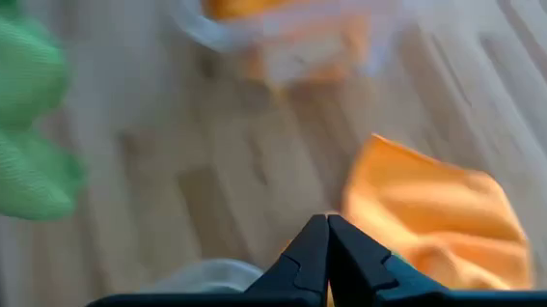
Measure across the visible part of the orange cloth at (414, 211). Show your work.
Actual size ≈ 16.4 cm
Endpoints: (346, 188), (530, 252)
Size in pixels = sqrt((530 - 346)^2 + (252 - 188)^2) = 195 px
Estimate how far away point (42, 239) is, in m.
0.299
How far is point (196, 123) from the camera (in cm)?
32.4
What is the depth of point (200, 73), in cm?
33.6
